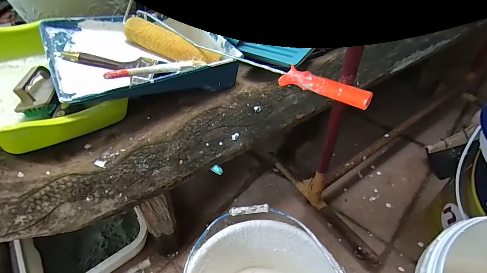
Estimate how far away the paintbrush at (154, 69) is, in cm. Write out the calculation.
Edge pixels: (103, 77), (205, 63)
True span across the line of sight ≈ 19.3 cm
Apparent span = sqrt((205 - 103)^2 + (77 - 63)^2) = 103 px
Focal length ≈ 280 px
Depth = focal length * true span / apparent span = 280 * 19.3 / 103 = 52.5 cm
